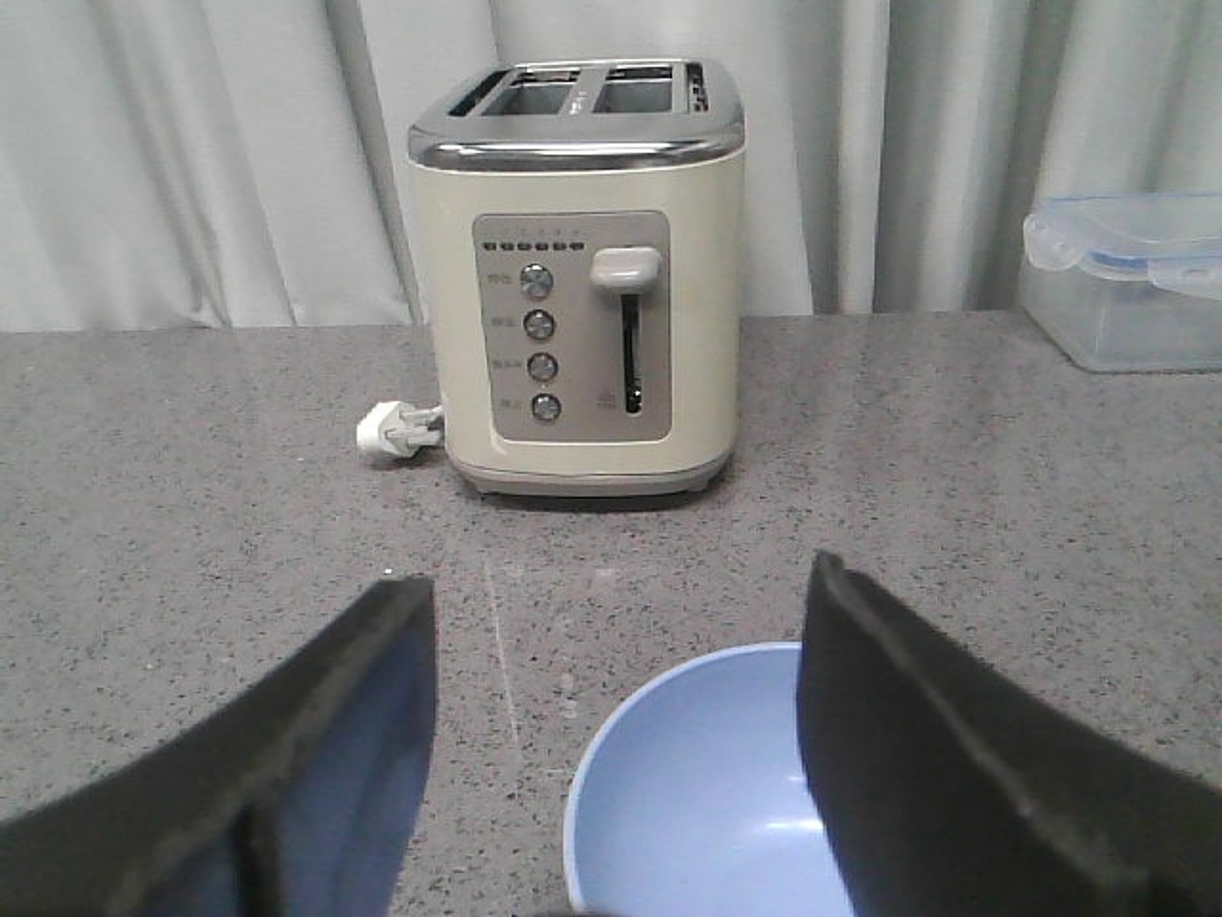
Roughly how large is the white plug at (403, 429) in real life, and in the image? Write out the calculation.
Physical span ≈ 3.8 cm
Opposite edges: (358, 429), (430, 429)
Span in pixels = 430 − 358 = 72 px
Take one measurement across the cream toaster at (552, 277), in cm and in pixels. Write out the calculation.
Physical span ≈ 14.1 cm
Opposite edges: (421, 277), (737, 277)
Span in pixels = 737 − 421 = 316 px
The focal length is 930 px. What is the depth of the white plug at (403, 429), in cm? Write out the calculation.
Distance from the camera = focal length × physical span ÷ span in pixels = 930 × 3.8 ÷ 72 = 49.1 cm
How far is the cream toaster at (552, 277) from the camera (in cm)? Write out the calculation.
Distance from the camera = focal length × physical span ÷ span in pixels = 930 × 14.1 ÷ 316 = 41.5 cm
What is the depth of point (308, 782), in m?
0.077
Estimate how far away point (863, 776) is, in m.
0.097
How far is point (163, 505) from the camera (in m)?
0.492
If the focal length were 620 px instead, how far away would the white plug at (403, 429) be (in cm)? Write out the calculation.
Distance from the camera = focal length × physical span ÷ span in pixels = 620 × 3.8 ÷ 72 = 32.7 cm
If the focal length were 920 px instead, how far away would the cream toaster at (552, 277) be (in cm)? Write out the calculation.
Distance from the camera = focal length × physical span ÷ span in pixels = 920 × 14.1 ÷ 316 = 41.1 cm
